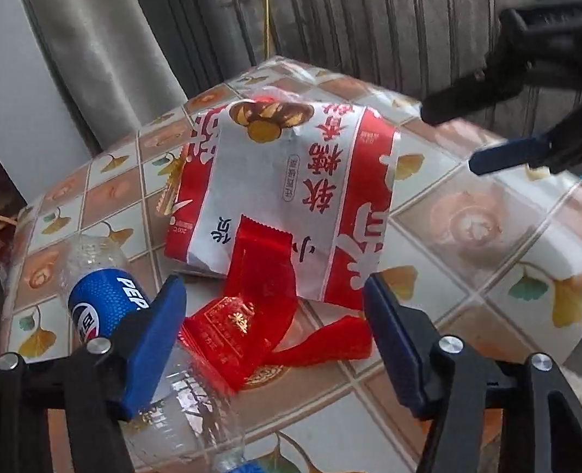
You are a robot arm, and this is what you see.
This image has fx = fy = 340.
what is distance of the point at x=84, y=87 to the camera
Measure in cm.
70.0
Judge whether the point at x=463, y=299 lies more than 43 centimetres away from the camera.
No
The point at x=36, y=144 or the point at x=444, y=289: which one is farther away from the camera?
point at x=36, y=144
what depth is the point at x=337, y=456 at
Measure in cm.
15.4
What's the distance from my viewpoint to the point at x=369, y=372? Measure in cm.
18.6
